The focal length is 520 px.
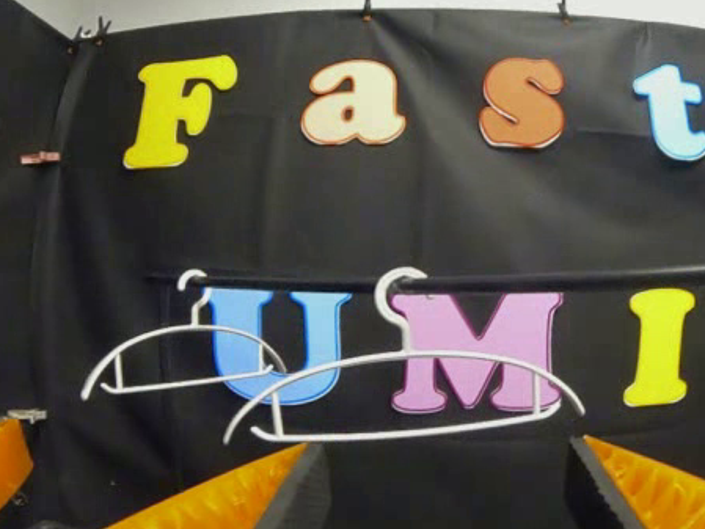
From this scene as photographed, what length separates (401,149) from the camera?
41.81 inches

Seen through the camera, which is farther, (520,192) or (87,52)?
(87,52)

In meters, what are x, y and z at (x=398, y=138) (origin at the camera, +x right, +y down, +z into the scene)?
(0.096, -0.312, 1.067)

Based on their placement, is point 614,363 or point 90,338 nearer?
point 614,363

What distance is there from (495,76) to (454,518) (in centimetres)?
113.6

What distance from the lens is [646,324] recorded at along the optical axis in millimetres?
923

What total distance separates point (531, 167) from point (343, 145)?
42.1cm

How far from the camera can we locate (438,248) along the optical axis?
1021mm

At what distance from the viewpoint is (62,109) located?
3.831 ft

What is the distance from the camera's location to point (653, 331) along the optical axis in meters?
0.918

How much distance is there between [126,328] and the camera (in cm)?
109.0

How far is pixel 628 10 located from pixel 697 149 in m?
0.508

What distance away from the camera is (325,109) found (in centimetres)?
109.4

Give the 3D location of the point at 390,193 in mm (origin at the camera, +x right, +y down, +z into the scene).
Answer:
(79, -169, 1053)

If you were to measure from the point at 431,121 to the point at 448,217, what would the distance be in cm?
25.1

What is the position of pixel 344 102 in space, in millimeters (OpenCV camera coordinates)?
(-26, -414, 1091)

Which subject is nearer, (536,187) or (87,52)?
(536,187)

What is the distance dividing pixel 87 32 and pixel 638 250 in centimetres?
164.6

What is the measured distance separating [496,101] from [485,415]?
778mm

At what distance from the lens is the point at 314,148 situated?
3.566ft

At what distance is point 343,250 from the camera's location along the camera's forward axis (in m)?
1.052
